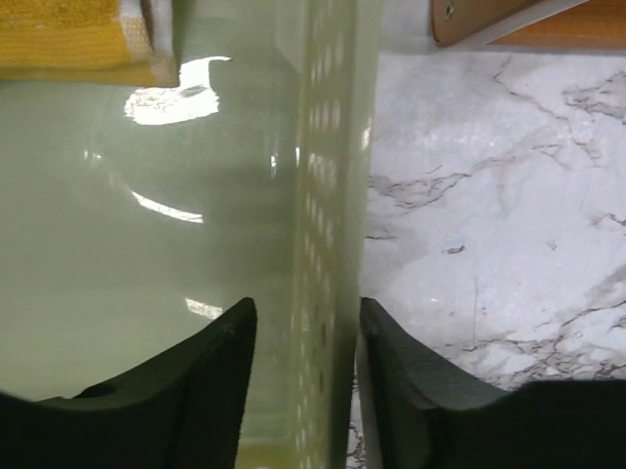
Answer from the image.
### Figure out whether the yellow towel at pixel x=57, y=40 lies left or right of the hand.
The answer is left.

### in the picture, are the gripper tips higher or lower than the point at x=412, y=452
The gripper tips are higher in the picture.

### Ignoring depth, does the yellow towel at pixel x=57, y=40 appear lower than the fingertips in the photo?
No.

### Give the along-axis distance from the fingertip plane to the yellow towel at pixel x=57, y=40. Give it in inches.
Looks like 2.0 inches.

